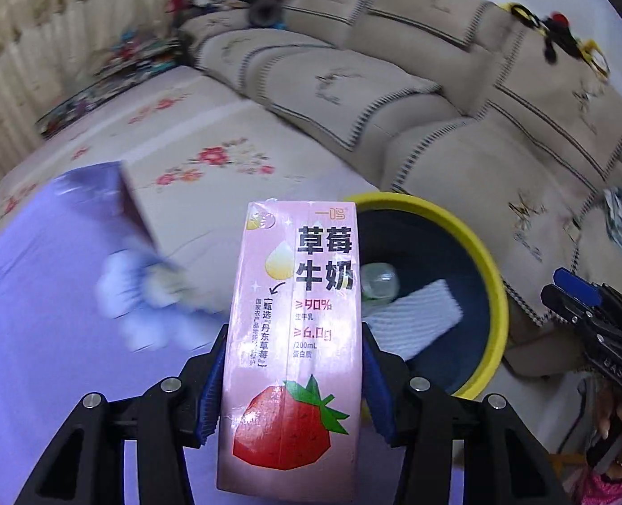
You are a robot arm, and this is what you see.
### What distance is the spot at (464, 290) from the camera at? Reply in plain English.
Along the camera's viewing axis, the spot at (464, 290) is 29.1 centimetres out.

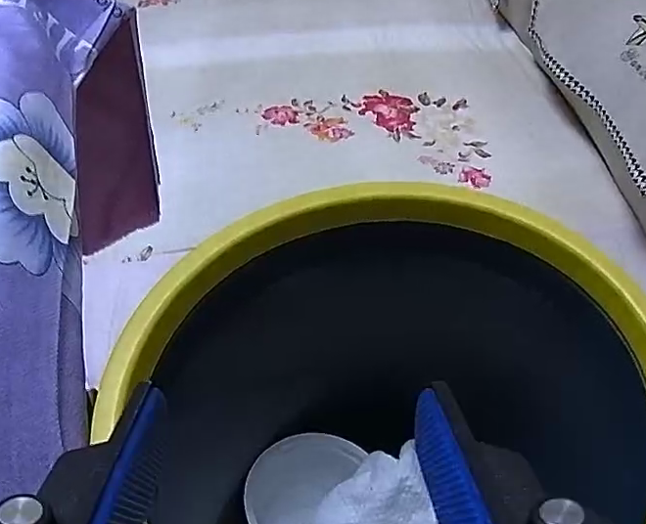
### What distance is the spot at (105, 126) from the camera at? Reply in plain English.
Along the camera's viewing axis, the spot at (105, 126) is 48.7 centimetres out.

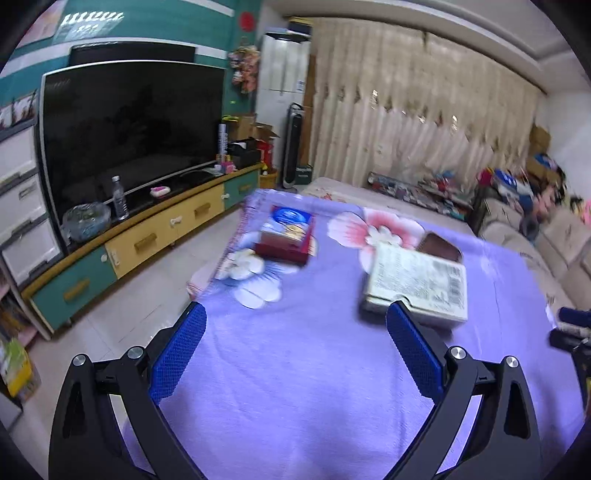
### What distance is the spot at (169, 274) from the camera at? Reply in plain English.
Along the camera's viewing axis, the spot at (169, 274) is 117.9 centimetres out.

